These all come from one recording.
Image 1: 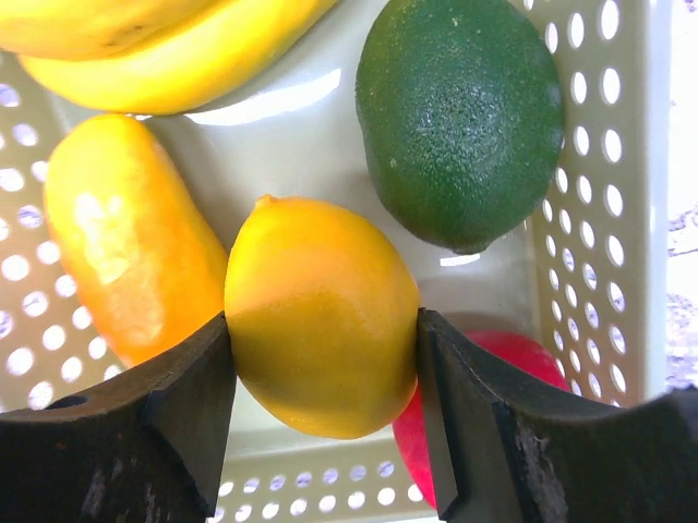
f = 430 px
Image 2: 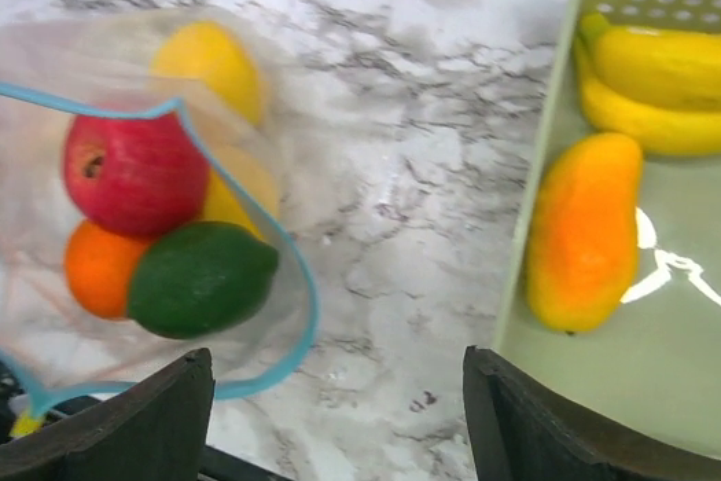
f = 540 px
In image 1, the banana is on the left.
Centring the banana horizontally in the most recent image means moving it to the left.
